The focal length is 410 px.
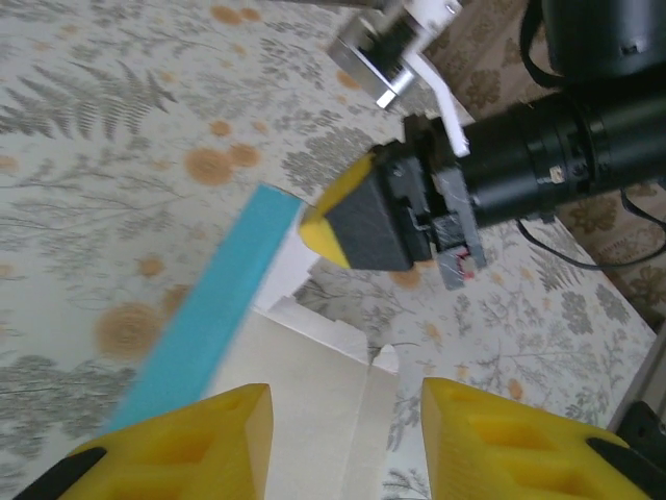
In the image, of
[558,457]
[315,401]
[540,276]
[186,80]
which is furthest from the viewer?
[540,276]

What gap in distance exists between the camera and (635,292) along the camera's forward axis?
2.069 feet

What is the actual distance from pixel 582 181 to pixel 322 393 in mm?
232

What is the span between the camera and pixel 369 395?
1.098 feet

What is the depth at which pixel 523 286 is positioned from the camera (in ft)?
1.641

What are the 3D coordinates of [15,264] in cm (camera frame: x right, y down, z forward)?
(-21.8, 0.9, 27.2)

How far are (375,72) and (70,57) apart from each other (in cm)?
35.2

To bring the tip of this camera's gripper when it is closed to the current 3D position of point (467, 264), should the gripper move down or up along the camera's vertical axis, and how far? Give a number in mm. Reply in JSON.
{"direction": "up", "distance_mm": 28}

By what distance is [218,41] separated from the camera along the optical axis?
1.610 ft

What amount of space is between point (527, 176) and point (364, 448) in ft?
0.761

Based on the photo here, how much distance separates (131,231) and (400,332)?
248 mm

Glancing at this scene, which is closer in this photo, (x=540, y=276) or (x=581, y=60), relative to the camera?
(x=581, y=60)

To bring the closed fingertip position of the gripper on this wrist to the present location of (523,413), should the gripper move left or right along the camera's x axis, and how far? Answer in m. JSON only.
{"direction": "right", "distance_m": 0.032}

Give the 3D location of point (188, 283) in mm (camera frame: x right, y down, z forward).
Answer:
(-116, 26, 318)

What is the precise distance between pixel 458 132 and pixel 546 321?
382 millimetres

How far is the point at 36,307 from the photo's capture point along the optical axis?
0.264 m

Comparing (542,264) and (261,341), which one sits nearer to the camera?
(261,341)

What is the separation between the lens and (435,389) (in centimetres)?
8.3

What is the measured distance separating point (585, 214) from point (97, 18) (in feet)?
2.355

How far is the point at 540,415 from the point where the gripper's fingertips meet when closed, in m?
0.041

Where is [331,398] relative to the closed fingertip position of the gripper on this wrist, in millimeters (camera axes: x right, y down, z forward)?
(-6, 82, 225)

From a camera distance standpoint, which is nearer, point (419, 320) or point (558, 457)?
point (558, 457)

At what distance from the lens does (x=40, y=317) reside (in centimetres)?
26.2

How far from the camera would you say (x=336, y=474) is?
29.1 centimetres

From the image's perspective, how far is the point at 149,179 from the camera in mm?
350

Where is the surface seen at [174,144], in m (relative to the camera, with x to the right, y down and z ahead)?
(-0.153, -0.100, 0.381)

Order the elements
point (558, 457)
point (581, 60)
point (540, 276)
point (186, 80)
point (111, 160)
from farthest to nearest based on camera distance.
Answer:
point (540, 276), point (186, 80), point (111, 160), point (581, 60), point (558, 457)
